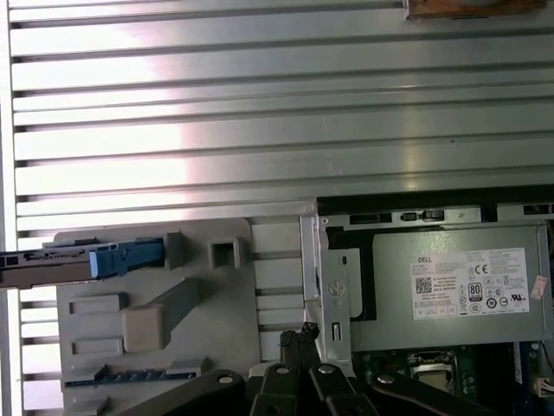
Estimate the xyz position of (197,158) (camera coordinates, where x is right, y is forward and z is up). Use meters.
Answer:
(-0.089, 0.385, 0.060)

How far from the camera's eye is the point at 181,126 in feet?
1.264

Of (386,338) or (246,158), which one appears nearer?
(386,338)

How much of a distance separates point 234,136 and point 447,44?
0.267 metres

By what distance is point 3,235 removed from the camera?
15.08 inches

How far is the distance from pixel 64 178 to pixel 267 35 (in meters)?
0.283

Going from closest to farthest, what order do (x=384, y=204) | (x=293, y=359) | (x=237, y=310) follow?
(x=293, y=359), (x=384, y=204), (x=237, y=310)

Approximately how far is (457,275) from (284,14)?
1.090 feet

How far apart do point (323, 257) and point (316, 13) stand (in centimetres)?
31.0

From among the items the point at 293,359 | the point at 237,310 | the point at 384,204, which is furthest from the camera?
the point at 237,310

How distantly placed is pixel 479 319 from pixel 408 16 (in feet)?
1.091

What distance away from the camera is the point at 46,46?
38.7 cm

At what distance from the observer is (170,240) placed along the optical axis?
34.4 cm

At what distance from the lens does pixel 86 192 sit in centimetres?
38.4

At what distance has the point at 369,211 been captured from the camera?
214mm

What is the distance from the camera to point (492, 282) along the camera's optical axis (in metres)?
0.224

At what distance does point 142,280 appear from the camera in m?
0.372

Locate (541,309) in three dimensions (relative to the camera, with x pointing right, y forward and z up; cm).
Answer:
(17.4, 22.3, -6.5)

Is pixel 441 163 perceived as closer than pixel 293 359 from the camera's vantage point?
No

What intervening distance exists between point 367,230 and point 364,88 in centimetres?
23.3

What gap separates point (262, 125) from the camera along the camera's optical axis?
386 millimetres

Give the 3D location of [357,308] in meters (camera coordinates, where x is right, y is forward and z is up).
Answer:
(0.050, 0.212, -0.060)
